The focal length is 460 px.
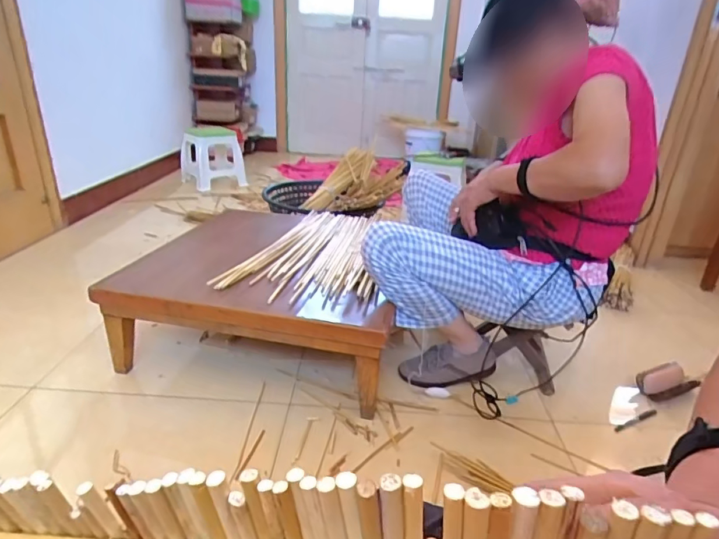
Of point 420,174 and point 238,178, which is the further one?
point 238,178

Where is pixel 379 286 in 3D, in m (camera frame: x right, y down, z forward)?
(0.042, 0.036, 0.971)

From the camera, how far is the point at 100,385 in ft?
3.437

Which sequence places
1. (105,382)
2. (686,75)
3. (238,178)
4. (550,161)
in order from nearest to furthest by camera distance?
1. (550,161)
2. (105,382)
3. (686,75)
4. (238,178)

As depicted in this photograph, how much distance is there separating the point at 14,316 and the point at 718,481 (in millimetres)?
1574

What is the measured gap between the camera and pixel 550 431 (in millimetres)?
978

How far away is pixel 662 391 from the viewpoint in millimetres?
1088

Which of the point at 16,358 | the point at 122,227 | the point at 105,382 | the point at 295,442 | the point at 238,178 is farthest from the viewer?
the point at 238,178

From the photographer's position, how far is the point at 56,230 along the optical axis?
177.4 cm

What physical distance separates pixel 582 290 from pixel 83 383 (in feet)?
3.630

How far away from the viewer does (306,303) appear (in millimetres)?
996

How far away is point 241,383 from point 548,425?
69.3 cm

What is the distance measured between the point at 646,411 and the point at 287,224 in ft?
3.567

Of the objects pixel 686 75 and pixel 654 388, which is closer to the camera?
pixel 654 388

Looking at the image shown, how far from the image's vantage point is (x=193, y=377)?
1.084 meters

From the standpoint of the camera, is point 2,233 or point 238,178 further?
point 238,178

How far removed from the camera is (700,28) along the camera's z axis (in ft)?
5.070

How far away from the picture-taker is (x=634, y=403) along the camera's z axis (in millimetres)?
1069

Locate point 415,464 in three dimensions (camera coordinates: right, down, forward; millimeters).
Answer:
(108, 374, 889)

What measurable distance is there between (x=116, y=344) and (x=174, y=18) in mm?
1686

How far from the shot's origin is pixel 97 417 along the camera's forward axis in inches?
37.82

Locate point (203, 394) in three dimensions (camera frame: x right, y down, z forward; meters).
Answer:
(-0.346, 0.278, 1.030)

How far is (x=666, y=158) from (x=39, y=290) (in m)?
2.180
